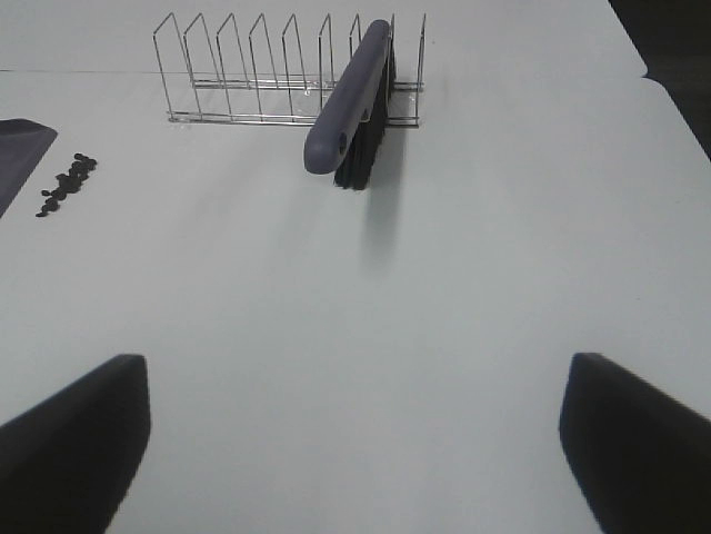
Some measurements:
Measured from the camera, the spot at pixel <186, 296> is 46.9cm away.
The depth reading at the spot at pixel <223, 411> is 38.9cm.
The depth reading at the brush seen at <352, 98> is 46.4cm.
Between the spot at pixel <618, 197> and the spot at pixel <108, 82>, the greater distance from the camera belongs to the spot at pixel <108, 82>.
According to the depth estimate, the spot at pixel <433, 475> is 35.2cm from the camera.
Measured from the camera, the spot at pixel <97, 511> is 9.8cm away.
